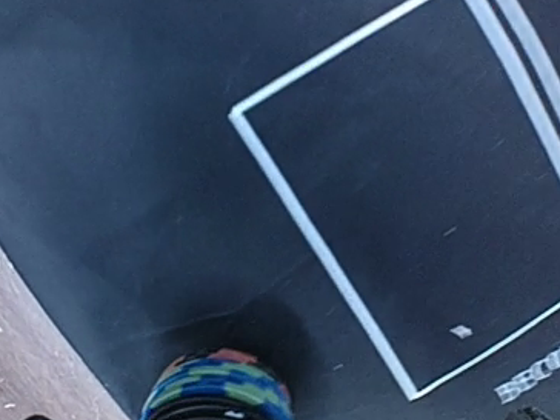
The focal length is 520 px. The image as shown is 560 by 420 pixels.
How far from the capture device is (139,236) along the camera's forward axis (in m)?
0.132

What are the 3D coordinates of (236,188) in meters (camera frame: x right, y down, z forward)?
(-0.011, -0.005, 0.130)

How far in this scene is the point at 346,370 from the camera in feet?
0.458

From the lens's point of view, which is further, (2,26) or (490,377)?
(490,377)

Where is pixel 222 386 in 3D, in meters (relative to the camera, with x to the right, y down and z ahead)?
(-0.014, 0.042, 0.120)

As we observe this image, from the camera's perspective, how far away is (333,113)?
126 mm

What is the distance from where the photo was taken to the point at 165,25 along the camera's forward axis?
0.397ft

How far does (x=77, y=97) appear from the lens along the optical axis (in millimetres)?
124

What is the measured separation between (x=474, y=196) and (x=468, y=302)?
0.029 meters

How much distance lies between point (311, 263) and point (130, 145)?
2.16 inches

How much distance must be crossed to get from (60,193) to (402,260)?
0.091 meters

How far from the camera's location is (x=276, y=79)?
0.407 ft

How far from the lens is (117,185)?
12.9 cm

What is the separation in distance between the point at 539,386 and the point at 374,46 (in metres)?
0.111

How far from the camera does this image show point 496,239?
0.132 m

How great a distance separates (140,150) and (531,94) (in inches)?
4.03

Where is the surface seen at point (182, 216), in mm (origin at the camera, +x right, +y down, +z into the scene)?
(-25, 2, 131)

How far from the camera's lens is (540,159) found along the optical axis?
5.04 inches
